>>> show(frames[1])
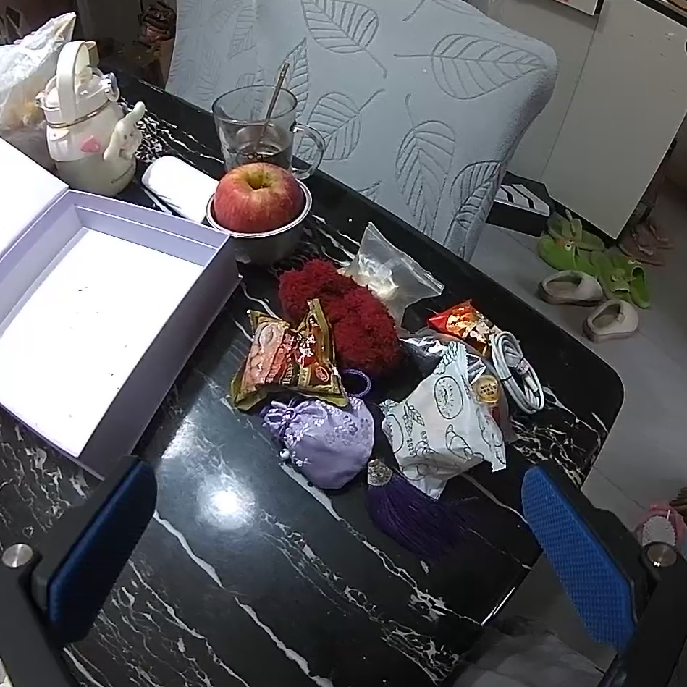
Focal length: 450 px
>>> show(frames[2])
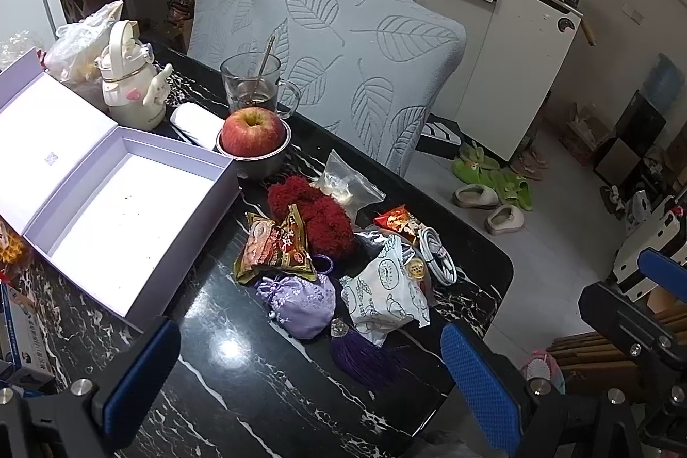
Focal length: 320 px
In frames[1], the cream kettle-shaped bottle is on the left.
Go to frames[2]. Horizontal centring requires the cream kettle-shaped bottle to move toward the right.
